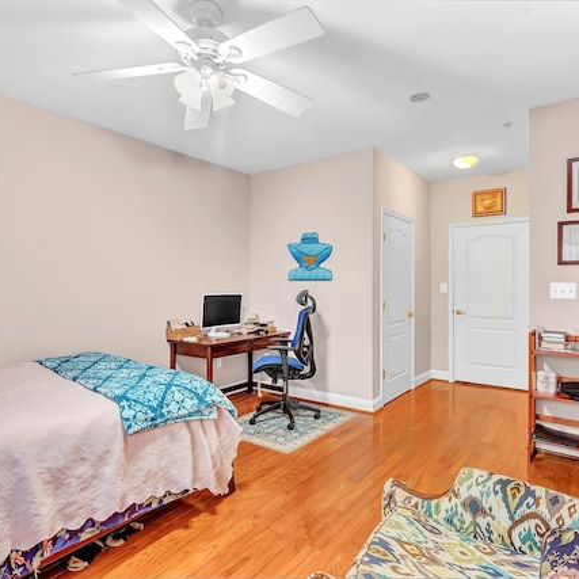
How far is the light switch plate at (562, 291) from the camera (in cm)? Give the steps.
Edges: (548, 291), (576, 291)
True size ~ 19.7 cm
Apparent size = 576 - 548 = 28 px
Focal length ~ 400 px
Depth = focal length * true size / apparent size = 400 * 19.7 / 28 = 281.4 cm
